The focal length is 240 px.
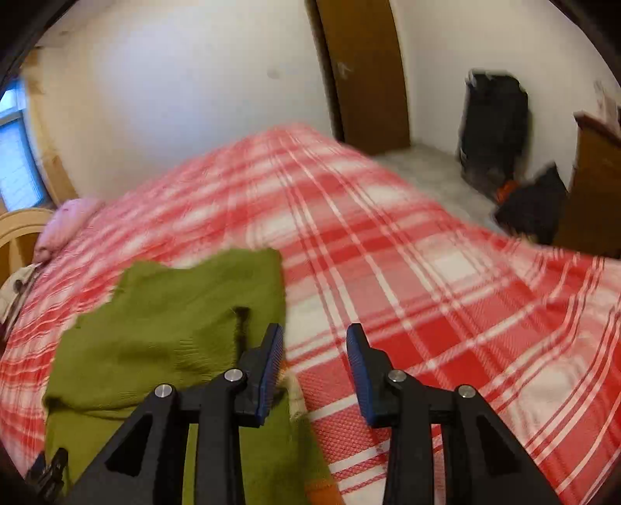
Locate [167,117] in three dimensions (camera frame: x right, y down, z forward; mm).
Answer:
(-1228, -1276, 1437)

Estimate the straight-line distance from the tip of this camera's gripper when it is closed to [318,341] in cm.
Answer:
5.8

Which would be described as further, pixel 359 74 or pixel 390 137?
pixel 390 137

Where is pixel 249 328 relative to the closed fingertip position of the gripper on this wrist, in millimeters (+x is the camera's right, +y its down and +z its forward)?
(-54, 12, 59)

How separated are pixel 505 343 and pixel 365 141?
2.336m

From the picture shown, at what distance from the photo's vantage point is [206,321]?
204 millimetres

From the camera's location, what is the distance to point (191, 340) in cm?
18.5

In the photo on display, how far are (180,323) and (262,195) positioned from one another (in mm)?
279

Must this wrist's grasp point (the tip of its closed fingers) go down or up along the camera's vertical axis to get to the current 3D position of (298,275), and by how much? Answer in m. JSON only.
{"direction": "up", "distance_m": 0.030}

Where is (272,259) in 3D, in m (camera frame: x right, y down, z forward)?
(-0.041, -0.010, 0.242)

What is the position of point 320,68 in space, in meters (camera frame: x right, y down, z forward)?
(0.060, -1.784, 1.574)

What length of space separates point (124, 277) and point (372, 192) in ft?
1.307

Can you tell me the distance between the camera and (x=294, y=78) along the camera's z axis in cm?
158.8

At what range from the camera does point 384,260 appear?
9.16 inches

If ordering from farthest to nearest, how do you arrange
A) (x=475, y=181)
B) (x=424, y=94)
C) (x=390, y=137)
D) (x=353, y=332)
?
(x=390, y=137) → (x=424, y=94) → (x=475, y=181) → (x=353, y=332)

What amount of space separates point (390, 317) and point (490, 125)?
173.0 centimetres

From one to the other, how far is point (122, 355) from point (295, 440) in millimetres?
202

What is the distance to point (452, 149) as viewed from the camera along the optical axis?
1.729 metres

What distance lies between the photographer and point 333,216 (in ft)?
1.019

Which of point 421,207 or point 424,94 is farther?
point 424,94

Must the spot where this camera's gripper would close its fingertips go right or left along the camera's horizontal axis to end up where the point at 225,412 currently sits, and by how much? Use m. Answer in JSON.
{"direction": "left", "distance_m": 0.025}

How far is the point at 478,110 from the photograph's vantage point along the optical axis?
43.14 inches

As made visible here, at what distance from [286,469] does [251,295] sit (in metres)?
0.149

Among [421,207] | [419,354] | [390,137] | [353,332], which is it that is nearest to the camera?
[353,332]

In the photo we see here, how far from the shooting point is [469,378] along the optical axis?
0.420 feet

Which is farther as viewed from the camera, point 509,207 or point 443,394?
point 509,207

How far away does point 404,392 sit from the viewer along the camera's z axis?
0.062m
